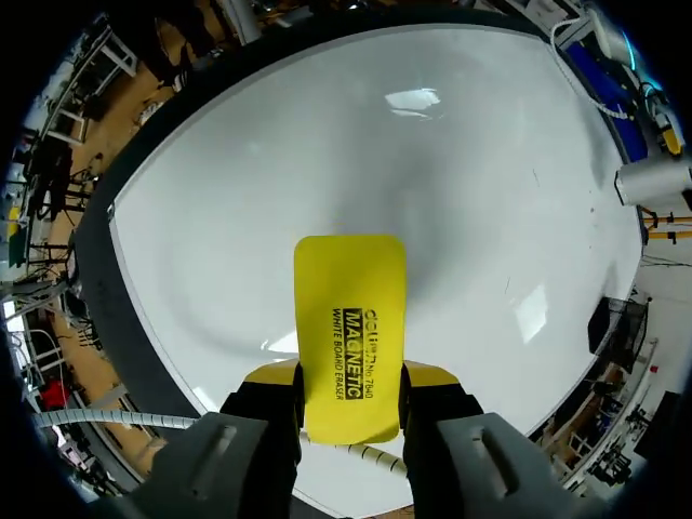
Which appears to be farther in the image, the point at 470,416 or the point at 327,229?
the point at 327,229

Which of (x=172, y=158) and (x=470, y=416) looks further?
(x=172, y=158)

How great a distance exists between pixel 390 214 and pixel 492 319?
13.3cm

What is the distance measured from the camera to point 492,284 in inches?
6.86

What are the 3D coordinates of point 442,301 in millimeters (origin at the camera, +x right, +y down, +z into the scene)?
(74, 30, 173)

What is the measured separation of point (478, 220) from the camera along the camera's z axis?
0.171m

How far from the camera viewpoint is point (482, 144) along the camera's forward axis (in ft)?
0.551

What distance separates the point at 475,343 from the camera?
0.176 meters

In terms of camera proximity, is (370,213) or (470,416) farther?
(370,213)

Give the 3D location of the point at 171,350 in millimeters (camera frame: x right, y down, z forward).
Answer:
(-188, 90, 170)

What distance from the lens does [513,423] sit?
185mm

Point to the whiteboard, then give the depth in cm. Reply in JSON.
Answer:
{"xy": [323, 163], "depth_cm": 16.6}

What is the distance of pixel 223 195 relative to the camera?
6.49 inches

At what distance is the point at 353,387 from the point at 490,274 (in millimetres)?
155

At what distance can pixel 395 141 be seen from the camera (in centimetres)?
16.6

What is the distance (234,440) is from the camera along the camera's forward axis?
42 millimetres

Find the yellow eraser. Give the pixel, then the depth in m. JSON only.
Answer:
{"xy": [348, 323], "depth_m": 0.089}

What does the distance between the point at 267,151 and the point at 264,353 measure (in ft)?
0.552

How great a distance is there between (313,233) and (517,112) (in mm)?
269
